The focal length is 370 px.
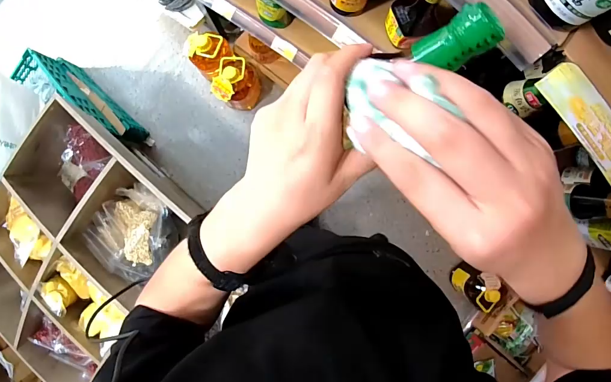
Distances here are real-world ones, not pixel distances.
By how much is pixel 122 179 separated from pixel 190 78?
79.2 centimetres

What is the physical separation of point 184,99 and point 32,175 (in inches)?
32.42

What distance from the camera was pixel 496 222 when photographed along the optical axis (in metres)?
0.162

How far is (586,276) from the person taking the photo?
21.8 centimetres

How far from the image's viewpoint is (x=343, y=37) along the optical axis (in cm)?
61.1

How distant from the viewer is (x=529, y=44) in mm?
290

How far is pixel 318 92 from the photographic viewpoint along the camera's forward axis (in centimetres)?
25.4

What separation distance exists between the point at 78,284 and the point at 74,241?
0.130 metres

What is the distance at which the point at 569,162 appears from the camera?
1.953 ft

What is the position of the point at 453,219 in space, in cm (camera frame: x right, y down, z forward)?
(7.2, 1.3, 17.1)

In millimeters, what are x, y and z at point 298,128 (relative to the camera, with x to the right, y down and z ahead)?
(-5, -44, 257)

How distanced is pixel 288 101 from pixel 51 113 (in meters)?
0.983

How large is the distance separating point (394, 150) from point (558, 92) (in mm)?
248

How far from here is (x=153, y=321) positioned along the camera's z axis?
1.087ft

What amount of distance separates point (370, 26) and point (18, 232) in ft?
3.598

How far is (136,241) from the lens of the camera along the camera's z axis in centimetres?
94.0

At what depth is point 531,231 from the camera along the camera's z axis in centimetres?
16.6

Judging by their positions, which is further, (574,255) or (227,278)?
(227,278)

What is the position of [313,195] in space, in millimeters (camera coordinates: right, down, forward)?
(6, 3, 278)
